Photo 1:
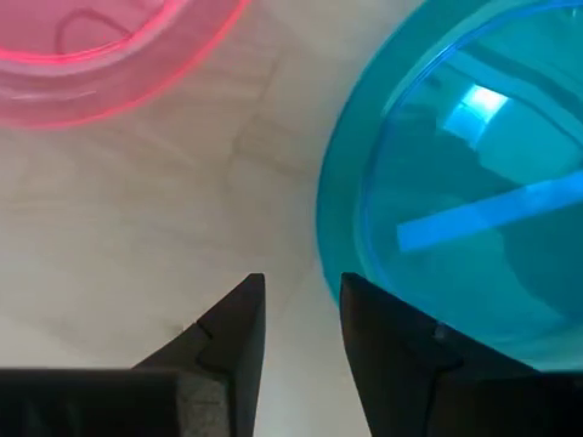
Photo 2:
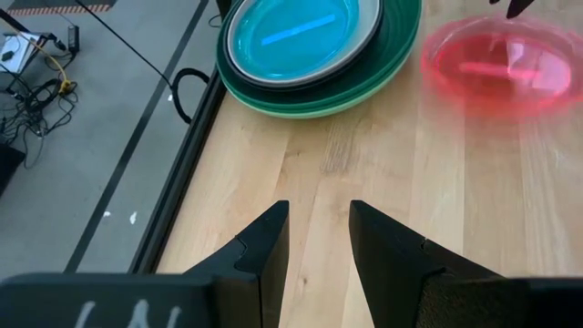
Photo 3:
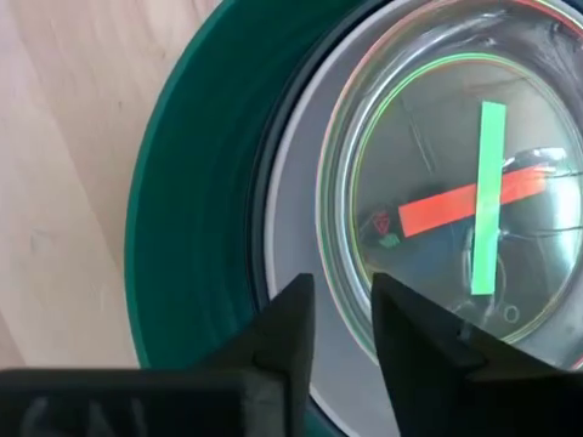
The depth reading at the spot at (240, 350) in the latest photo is 6 centimeters.
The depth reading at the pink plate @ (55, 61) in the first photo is 11 centimeters.
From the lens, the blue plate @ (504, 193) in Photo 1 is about 14 centimeters away.
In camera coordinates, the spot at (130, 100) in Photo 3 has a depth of 16 centimeters.
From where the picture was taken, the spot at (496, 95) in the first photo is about 13 centimeters away.
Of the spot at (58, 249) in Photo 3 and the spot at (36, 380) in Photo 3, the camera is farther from the spot at (58, 249) in Photo 3.
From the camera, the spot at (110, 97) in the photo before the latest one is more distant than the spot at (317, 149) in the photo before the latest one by 168 centimeters.
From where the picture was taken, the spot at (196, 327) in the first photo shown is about 7 centimeters away.
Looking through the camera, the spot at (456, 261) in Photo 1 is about 15 centimeters away.
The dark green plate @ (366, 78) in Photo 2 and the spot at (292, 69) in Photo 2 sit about 8 centimeters from each other.
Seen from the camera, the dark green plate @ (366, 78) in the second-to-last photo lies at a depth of 31 centimeters.
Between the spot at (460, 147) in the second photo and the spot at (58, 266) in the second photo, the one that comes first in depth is the spot at (460, 147) in the second photo.
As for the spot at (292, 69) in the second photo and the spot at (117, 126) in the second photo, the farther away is the spot at (117, 126) in the second photo.
